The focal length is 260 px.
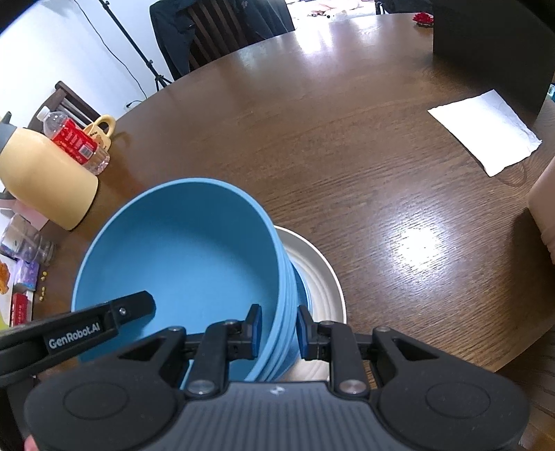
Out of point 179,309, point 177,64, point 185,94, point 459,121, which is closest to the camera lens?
point 179,309

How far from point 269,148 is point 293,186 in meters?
0.08

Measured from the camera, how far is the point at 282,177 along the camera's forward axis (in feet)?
1.02

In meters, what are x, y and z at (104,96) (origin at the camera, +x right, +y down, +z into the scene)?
(-0.993, -0.882, 1.026)

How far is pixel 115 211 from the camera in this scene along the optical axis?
394 mm

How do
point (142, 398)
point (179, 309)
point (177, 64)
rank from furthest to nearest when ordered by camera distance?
1. point (177, 64)
2. point (179, 309)
3. point (142, 398)

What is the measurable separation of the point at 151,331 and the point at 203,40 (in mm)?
1270

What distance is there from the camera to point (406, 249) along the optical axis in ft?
0.78

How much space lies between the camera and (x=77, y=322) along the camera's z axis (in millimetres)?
109

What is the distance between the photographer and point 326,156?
0.30 m

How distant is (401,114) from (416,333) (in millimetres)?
290

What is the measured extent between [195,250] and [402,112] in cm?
33.3

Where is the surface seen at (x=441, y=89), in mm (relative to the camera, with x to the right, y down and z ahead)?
(268, -266, 300)

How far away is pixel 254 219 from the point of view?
5.24 inches

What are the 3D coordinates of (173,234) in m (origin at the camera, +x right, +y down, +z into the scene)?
(-0.073, -0.011, 0.170)

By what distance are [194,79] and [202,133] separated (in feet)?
0.85

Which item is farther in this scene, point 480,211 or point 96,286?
point 480,211

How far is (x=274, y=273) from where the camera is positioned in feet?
0.48

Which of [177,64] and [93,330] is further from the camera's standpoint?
[177,64]

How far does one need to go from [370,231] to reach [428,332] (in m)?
0.12

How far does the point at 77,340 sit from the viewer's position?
0.346ft

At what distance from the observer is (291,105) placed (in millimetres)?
360
